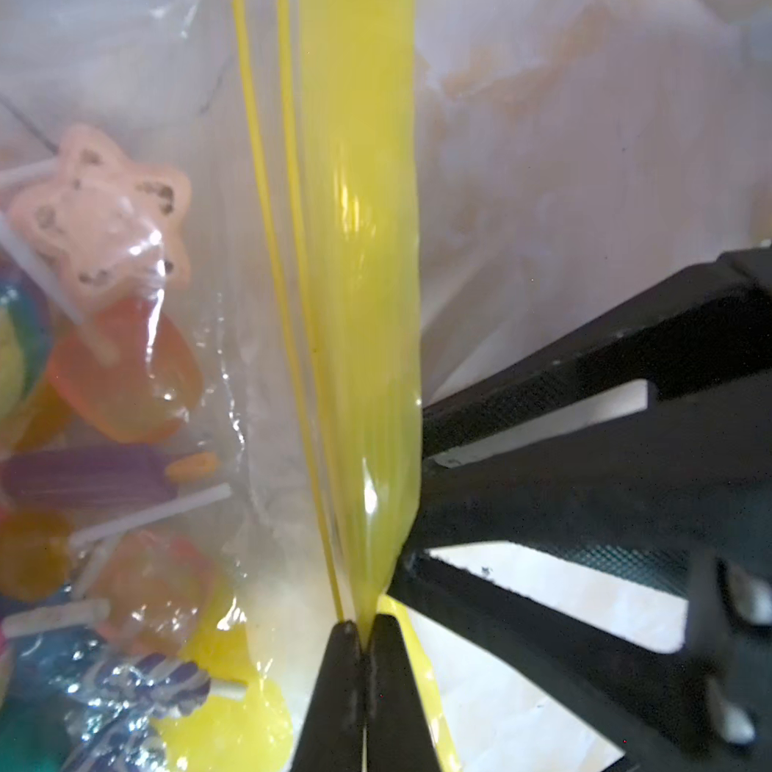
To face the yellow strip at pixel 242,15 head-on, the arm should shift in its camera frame up.
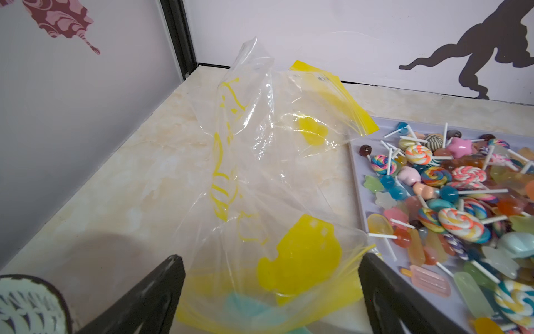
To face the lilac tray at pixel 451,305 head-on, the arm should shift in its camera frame down.
